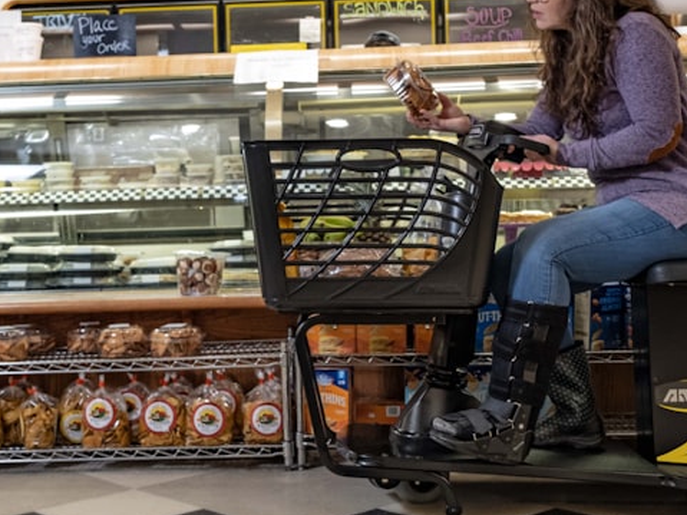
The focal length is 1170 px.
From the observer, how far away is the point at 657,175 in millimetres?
2741

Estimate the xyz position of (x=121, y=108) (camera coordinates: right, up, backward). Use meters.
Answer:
(-0.70, 0.47, -3.64)

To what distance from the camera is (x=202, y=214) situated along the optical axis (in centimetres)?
370

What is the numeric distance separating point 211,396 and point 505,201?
1127 mm

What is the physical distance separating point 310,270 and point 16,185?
51.8 inches

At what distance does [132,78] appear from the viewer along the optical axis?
358 centimetres

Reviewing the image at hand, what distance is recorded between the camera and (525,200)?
374 cm

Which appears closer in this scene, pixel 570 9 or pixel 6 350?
pixel 570 9

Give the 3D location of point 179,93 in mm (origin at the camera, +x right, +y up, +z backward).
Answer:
(-508, 507, -3604)

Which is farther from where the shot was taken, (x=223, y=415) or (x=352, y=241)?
(x=223, y=415)

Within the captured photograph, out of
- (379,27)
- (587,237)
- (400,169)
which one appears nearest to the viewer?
(587,237)

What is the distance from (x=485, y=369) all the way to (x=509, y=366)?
0.46m

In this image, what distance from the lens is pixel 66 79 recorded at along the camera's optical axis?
3579 mm

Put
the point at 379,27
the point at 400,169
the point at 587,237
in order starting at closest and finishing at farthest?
1. the point at 587,237
2. the point at 400,169
3. the point at 379,27

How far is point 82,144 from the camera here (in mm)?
3708

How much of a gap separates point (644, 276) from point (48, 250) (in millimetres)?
1854

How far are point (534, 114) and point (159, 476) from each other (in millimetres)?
1407

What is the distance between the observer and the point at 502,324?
8.96 ft

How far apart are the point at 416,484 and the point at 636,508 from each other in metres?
0.52

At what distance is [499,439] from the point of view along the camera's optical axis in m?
2.68

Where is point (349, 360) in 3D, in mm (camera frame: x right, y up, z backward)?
(14, -283, -3254)

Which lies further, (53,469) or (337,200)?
(53,469)

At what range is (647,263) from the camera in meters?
2.74
